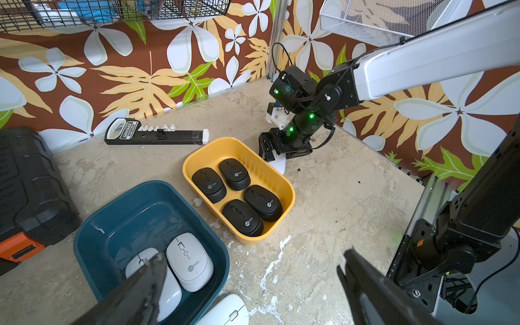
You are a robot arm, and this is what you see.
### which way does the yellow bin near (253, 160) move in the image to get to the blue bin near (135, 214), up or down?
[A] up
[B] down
[B]

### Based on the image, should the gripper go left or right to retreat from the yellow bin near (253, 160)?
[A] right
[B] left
[A]

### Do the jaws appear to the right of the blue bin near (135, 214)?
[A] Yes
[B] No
[A]

